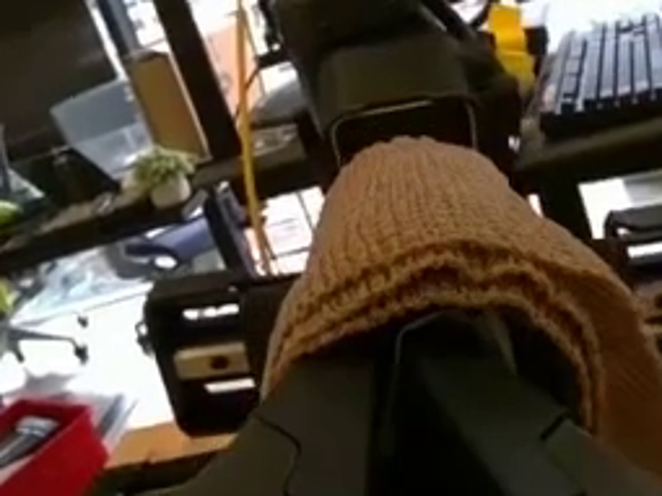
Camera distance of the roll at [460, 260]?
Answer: 102 mm.
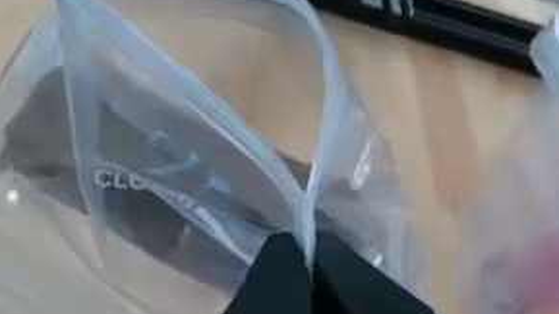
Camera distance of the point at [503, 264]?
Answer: 367 mm.
